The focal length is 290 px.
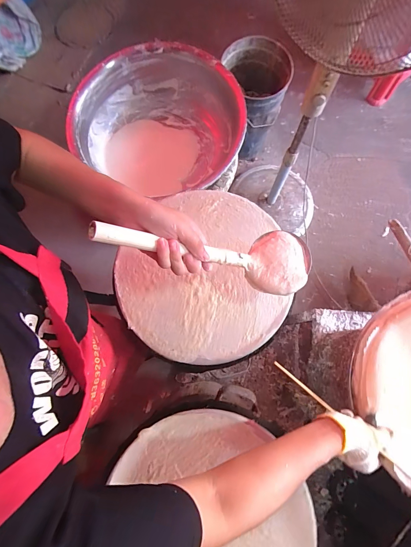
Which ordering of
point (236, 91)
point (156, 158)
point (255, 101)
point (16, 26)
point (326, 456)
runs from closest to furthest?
point (326, 456), point (236, 91), point (156, 158), point (255, 101), point (16, 26)

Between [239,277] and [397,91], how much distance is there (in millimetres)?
1974

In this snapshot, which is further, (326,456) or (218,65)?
(218,65)

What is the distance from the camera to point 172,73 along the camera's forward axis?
946 mm

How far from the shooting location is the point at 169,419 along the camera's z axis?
0.542 metres

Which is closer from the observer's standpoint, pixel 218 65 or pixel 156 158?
pixel 218 65

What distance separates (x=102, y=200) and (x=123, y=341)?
536mm

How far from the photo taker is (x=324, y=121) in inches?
66.06

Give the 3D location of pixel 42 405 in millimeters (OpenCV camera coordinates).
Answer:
(-161, 131, 283)

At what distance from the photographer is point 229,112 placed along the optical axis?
92.1 cm

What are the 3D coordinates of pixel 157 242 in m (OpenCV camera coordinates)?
(-0.055, -0.035, 0.324)

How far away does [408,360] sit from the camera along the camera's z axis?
1.740ft

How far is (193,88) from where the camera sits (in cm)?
96.3

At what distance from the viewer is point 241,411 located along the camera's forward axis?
565mm

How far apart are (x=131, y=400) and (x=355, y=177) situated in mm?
1665

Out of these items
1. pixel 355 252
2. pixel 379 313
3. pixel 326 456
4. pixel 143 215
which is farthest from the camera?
pixel 355 252

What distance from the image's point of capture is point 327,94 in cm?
78.8

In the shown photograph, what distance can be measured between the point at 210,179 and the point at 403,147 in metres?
1.554

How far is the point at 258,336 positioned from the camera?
1.888ft

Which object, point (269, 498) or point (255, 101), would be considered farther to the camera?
point (255, 101)

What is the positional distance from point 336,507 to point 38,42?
2.925 meters

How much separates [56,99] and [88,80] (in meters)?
1.113

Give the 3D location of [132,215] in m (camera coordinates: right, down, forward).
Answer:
(-0.083, -0.067, 0.325)
